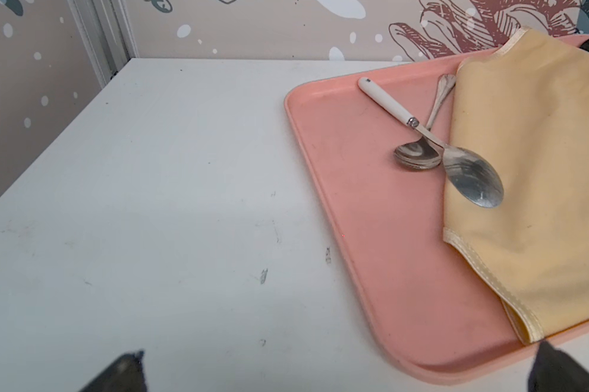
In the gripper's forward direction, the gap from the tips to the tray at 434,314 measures 86 mm.
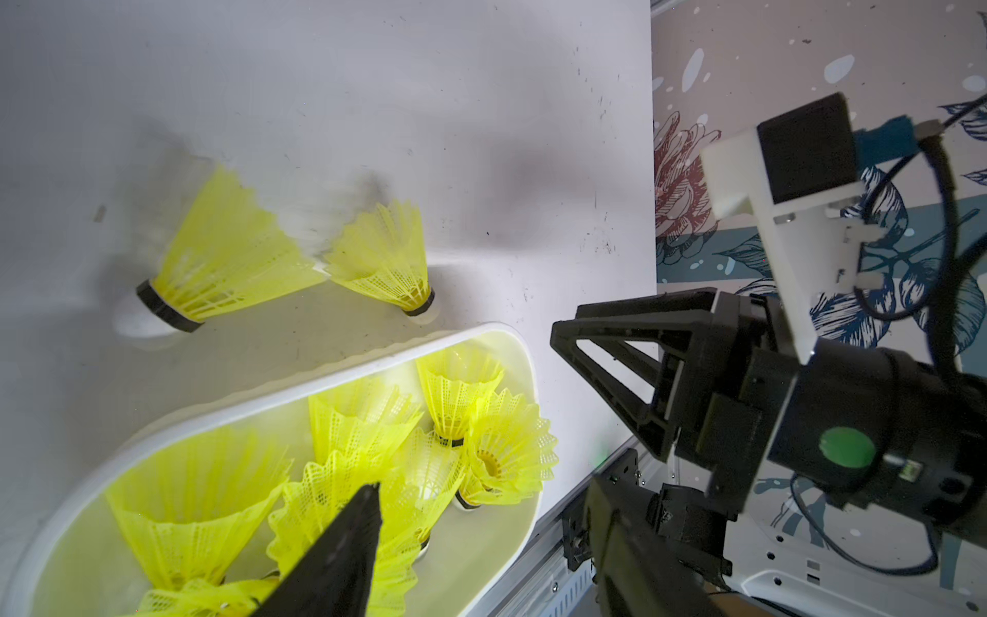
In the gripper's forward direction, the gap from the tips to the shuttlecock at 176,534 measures 13 mm.
